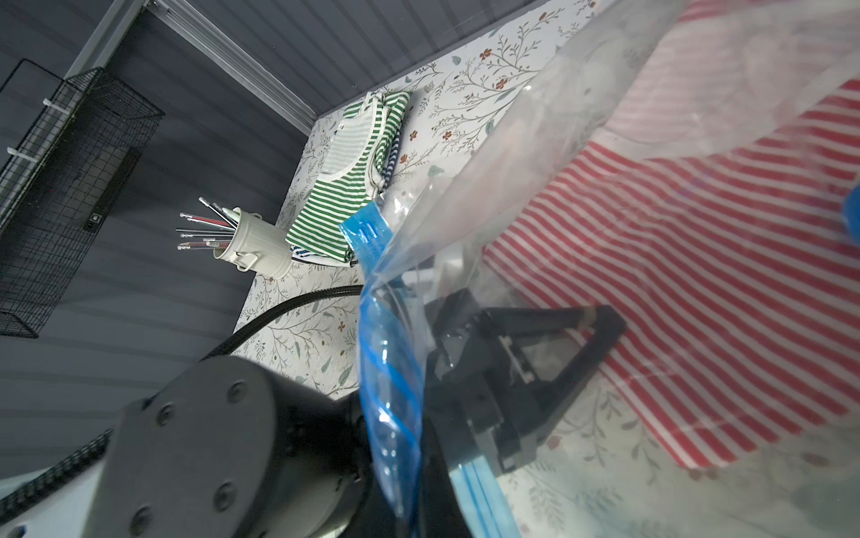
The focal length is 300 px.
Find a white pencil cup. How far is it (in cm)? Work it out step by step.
Position in the image: (258, 249)
Opposite edges: (245, 270), (269, 224)
Apparent span = √((269 − 245)² + (270 − 224)²) = 52 px
Actual span ≈ 8.8 cm
Depth = focal length × actual span ÷ apparent span = 300 × 8.8 ÷ 52 = 50.8 cm
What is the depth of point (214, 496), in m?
0.08
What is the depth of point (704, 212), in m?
0.19
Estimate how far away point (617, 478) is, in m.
0.20
